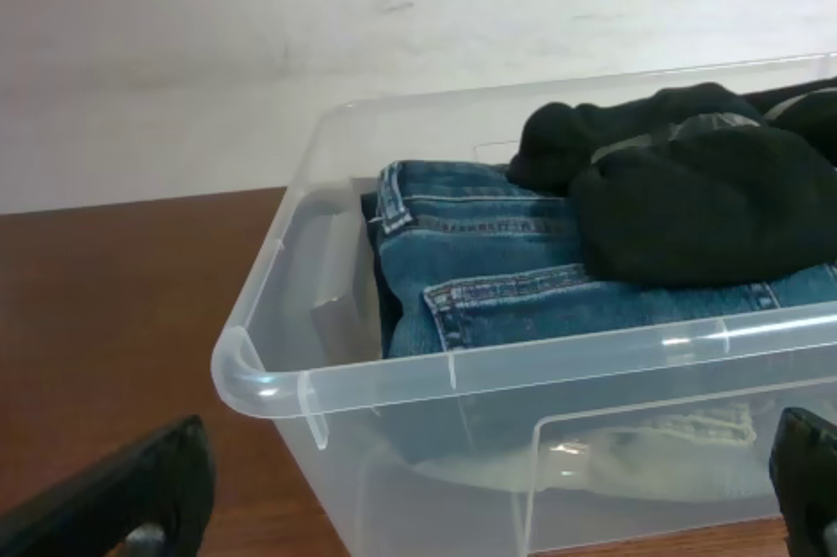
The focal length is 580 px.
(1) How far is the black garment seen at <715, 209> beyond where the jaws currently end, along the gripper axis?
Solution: roughly 5.9 inches
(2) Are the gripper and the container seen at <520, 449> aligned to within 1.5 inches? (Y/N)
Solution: N
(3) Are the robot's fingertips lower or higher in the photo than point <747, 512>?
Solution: higher
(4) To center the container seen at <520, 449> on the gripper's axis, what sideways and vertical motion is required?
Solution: right by 0.4 inches / down by 3.5 inches
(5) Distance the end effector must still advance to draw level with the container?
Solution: roughly 3.3 inches
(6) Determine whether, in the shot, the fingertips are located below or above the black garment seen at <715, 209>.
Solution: below
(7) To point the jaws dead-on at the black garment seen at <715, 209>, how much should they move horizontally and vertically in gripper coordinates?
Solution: right by 3.6 inches / down by 0.9 inches
